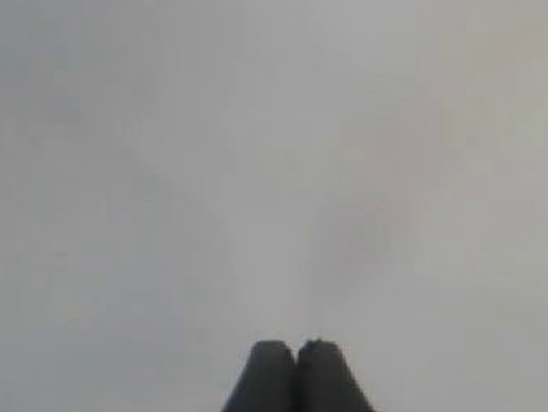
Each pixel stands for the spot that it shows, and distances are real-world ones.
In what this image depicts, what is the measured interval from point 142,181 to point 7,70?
0.028 m

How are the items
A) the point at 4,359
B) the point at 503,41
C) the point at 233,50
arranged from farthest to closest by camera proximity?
the point at 503,41
the point at 233,50
the point at 4,359

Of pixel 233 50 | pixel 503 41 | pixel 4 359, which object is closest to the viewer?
pixel 4 359

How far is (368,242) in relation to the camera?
150mm

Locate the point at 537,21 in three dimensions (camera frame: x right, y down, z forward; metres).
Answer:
(0.058, -0.040, 0.173)

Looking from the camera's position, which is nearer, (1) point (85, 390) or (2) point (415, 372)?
(1) point (85, 390)

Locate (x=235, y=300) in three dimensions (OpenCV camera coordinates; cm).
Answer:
(-0.7, 1.6, 13.9)

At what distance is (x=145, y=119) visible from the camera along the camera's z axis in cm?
13.7

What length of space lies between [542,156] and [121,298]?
94 mm

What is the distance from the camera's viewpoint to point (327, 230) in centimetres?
14.7

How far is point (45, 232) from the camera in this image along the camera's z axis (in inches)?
5.03

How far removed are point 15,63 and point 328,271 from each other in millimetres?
65

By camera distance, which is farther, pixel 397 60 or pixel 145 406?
pixel 397 60

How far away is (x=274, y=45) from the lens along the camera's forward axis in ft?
0.485

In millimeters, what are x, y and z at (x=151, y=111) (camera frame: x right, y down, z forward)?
(-21, -16, 137)

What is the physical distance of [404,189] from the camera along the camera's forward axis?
0.155 meters

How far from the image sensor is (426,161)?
0.517 ft

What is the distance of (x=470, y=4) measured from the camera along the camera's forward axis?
0.167m

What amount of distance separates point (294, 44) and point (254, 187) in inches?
1.15

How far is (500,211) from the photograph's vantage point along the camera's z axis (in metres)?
0.163

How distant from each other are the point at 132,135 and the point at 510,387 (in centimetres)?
8.9

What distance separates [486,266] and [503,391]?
25mm
